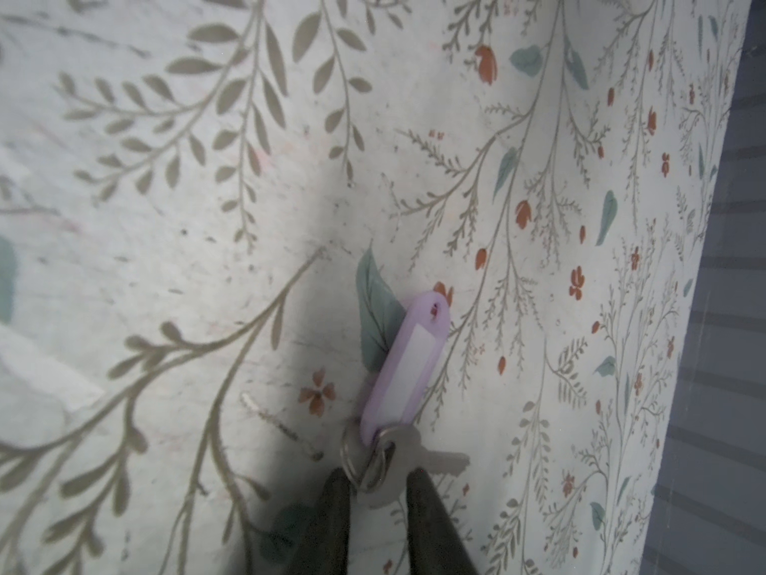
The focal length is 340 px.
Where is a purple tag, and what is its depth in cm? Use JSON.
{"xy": [402, 380], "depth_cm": 9.8}
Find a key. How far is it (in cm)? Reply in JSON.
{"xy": [402, 437], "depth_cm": 9.6}
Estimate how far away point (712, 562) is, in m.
0.301
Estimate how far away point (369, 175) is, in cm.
9.3
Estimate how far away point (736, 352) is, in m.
0.324
